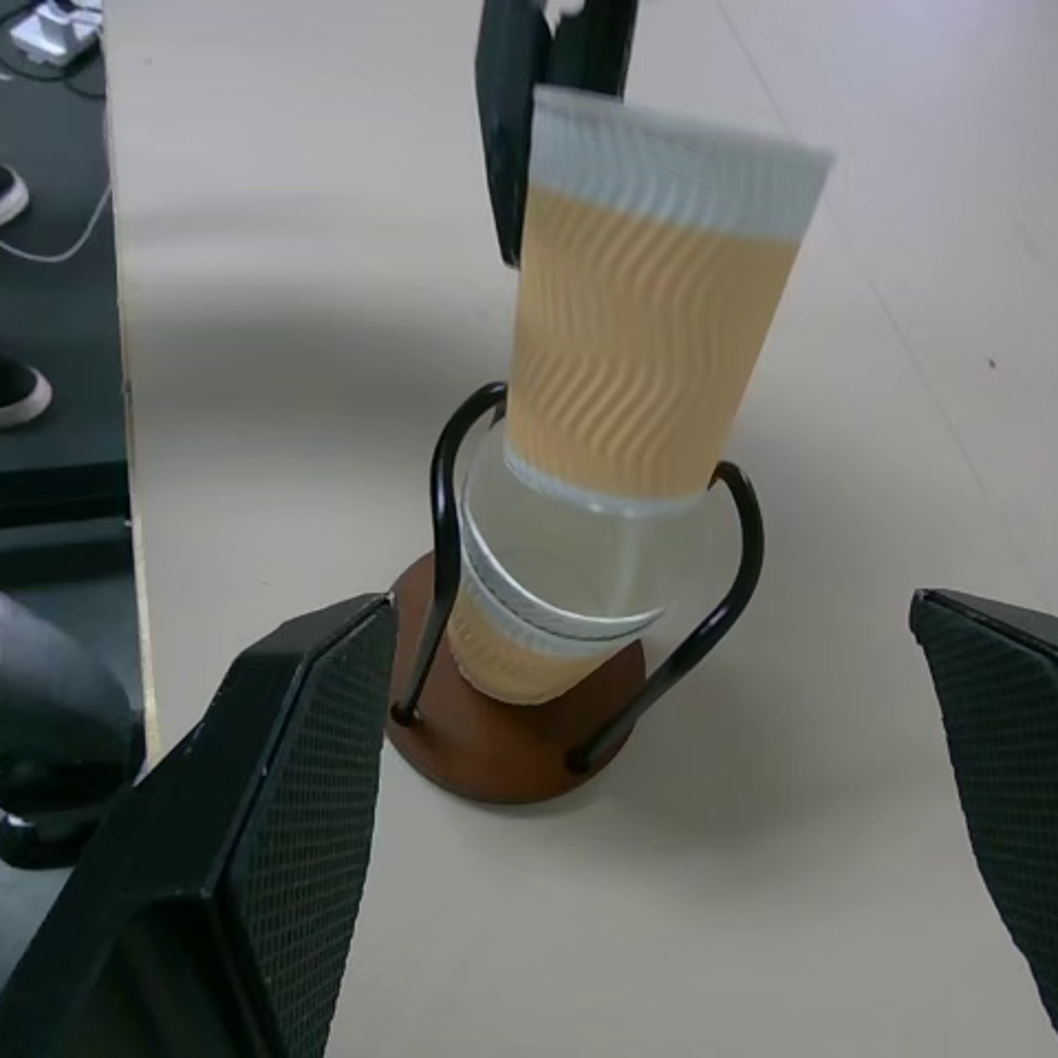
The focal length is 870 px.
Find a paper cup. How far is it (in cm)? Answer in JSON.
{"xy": [666, 221], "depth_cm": 16.9}
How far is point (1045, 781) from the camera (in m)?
0.08
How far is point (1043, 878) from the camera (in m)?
0.08
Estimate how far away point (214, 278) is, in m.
0.39
